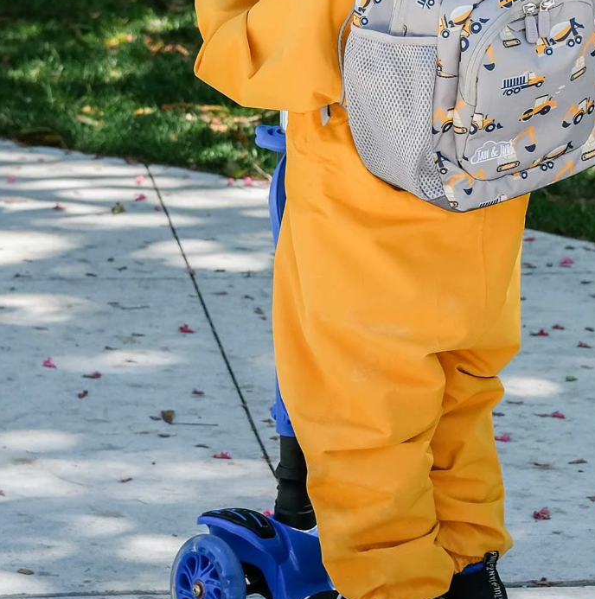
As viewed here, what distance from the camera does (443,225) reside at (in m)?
2.84

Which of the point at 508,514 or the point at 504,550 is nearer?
the point at 504,550

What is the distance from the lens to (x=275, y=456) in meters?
4.07

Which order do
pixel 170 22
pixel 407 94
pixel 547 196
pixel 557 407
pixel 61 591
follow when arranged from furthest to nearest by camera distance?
pixel 170 22 → pixel 547 196 → pixel 557 407 → pixel 61 591 → pixel 407 94

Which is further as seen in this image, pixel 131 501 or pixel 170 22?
pixel 170 22

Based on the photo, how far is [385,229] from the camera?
2825mm

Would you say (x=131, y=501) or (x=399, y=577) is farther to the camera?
(x=131, y=501)

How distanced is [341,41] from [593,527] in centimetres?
140

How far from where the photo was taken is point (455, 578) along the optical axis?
3107 mm

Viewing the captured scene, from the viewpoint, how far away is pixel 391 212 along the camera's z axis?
2.81 m

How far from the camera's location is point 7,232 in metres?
5.46

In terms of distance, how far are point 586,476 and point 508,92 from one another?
153cm

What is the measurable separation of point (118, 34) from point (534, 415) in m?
3.62

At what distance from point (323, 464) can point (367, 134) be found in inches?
22.1

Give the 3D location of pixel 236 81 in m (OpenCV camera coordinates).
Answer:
(-0.09, -0.33, 2.80)

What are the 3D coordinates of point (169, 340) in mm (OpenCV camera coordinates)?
(-325, 105, 4690)

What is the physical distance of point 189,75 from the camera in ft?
22.7

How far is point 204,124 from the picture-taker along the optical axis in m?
6.45

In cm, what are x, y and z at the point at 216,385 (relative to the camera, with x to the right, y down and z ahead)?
(-19, 21, 442)

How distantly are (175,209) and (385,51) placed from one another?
3.14 metres

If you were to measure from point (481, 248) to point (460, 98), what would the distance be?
32 cm

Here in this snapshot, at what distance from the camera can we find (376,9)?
2.65 metres

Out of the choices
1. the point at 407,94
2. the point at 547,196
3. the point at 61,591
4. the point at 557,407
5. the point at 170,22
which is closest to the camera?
the point at 407,94
